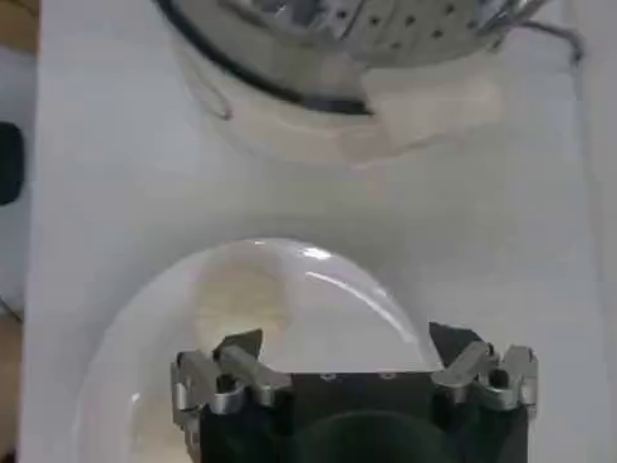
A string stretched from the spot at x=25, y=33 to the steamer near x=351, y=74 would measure 1.20 meters.
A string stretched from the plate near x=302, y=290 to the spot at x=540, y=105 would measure 0.38 meters.
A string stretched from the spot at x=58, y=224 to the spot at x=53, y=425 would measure 0.18 meters.
